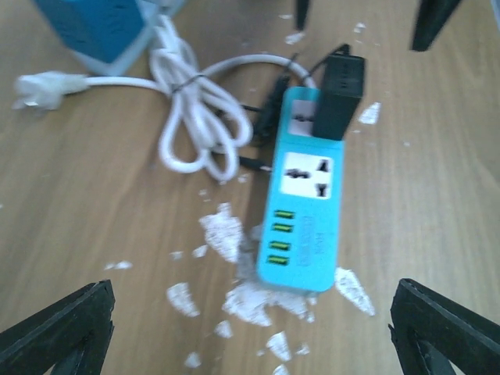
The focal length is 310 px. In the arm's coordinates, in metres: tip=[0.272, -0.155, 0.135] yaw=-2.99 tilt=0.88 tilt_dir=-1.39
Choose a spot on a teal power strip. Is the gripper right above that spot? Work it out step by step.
Teal power strip: at (299, 245)
Where the gripper would land: (259, 318)
Offset right in the picture: about 0.028 m
Offset up in the picture: about 0.042 m
Picture right, in the arm's axes = (cos(yaw), sin(yaw)) = (cos(-2.99), sin(-2.99)) = (-0.989, -0.151)
Picture up, in the arm's axes = (-sin(yaw), cos(yaw)) = (0.151, -0.989)
Move = offset right * picture right + offset up * picture up = 0.028 * (-0.989, -0.151) + 0.042 * (0.151, -0.989) = (-0.021, -0.046) m
Goal = tip + move = (0.272, -0.155) + (-0.021, -0.046) = (0.251, -0.201) m
Distance to move = sqrt((-0.021)^2 + (-0.046)^2) = 0.051 m
Lined up (within 0.02 m)? 0.051 >= 0.02, so no
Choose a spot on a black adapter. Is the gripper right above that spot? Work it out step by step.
Black adapter: at (342, 83)
Where the gripper would land: (259, 318)
Offset right in the picture: about 0.056 m
Offset up in the picture: about 0.131 m
Picture right, in the arm's axes = (cos(yaw), sin(yaw)) = (cos(-2.99), sin(-2.99)) = (-0.989, -0.151)
Picture up, in the arm's axes = (-sin(yaw), cos(yaw)) = (0.151, -0.989)
Move = offset right * picture right + offset up * picture up = 0.056 * (-0.989, -0.151) + 0.131 * (0.151, -0.989) = (-0.036, -0.138) m
Goal = tip + move = (0.272, -0.155) + (-0.036, -0.138) = (0.236, -0.293) m
Distance to move = sqrt((-0.036)^2 + (-0.138)^2) = 0.143 m
Lined up (within 0.02 m)? 0.143 >= 0.02, so no
